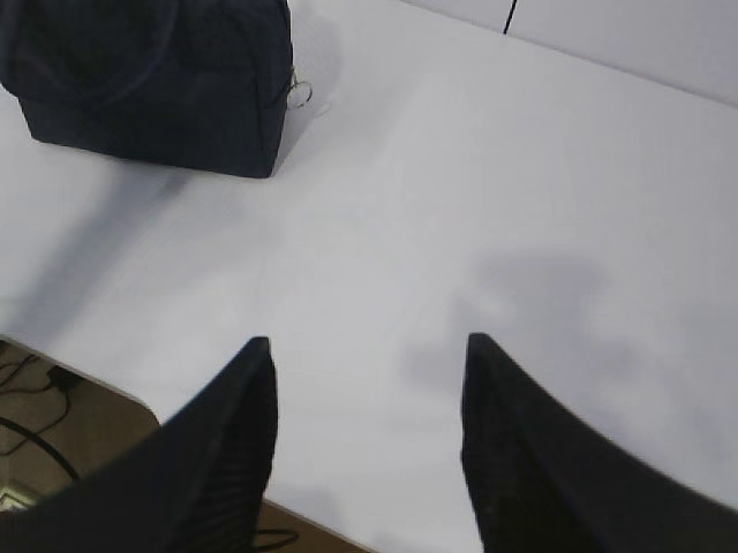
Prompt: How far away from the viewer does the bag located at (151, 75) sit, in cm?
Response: Around 44 centimeters.

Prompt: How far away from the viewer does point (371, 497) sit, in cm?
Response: Around 39 centimeters.

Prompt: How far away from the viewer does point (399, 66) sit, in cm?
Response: Around 65 centimeters.

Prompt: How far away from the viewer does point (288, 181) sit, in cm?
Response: Around 54 centimeters.

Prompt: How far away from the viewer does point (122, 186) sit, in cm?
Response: Around 52 centimeters.

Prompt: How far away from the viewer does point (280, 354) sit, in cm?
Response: Around 45 centimeters.

